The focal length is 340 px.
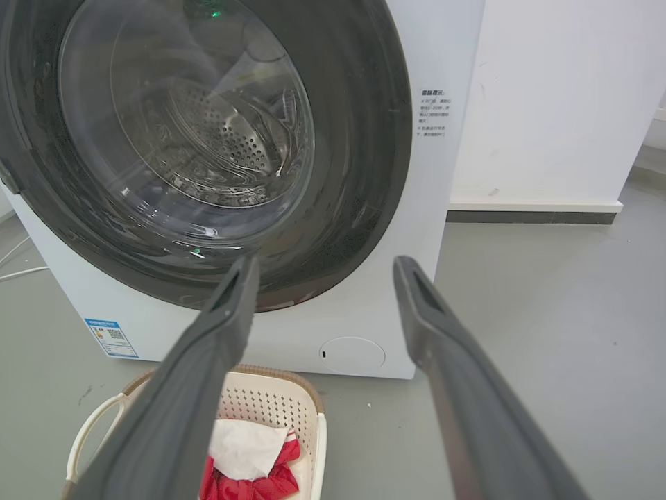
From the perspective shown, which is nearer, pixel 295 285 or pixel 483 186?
pixel 295 285

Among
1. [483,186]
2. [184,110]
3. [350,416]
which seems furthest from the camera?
[483,186]

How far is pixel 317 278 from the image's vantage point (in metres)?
0.45

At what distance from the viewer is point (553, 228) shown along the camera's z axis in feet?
3.47

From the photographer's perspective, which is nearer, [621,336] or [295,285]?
[295,285]

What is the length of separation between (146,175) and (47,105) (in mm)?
131

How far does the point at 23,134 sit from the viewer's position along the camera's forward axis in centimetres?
37.7

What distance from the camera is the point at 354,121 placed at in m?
0.33

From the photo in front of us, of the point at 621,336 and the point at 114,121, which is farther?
the point at 621,336

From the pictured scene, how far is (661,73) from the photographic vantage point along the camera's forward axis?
31.86 inches

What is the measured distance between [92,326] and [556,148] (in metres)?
1.20

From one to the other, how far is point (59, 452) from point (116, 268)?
0.38 m

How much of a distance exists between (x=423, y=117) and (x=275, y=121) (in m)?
0.17

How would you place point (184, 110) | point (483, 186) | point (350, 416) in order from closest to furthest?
point (184, 110) → point (350, 416) → point (483, 186)

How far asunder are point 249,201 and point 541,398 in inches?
24.47

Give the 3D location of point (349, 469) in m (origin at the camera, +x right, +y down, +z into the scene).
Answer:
(0.025, 0.348, 0.540)

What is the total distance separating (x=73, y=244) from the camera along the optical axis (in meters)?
0.46

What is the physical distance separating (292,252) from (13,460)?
0.64m

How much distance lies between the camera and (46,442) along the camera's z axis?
0.58 m

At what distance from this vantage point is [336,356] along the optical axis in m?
0.61

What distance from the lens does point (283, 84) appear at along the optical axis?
370mm

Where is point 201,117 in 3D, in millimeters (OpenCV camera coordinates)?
(-165, -166, 417)

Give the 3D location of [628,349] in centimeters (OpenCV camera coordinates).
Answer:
(60.6, 20.4, 70.1)
